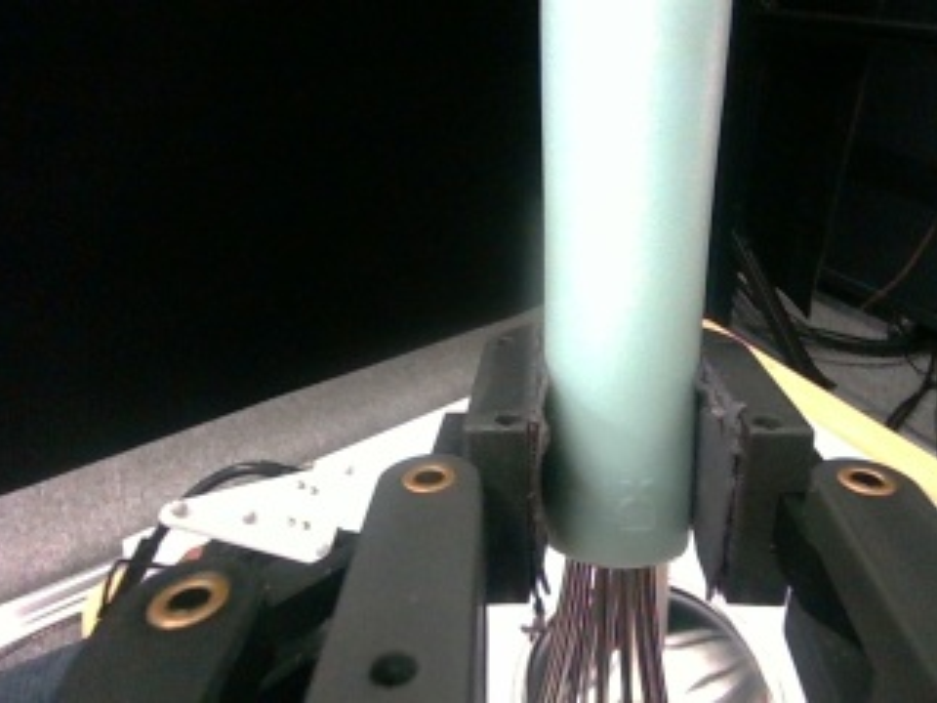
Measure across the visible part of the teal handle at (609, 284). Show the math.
Real size ≈ 2.2 cm
Edges: (546, 284), (704, 284)
Size in the image = 704 − 546 = 158 px
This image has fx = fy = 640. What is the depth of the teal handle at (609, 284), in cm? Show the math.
Depth = focal length × real size ÷ size in the image = 640 × 2.2 ÷ 158 = 8.9 cm
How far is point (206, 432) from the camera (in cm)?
145.3
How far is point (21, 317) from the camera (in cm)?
102.5
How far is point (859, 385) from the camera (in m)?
1.544
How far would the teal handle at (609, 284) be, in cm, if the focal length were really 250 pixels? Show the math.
Depth = focal length × real size ÷ size in the image = 250 × 2.2 ÷ 158 = 3.5 cm
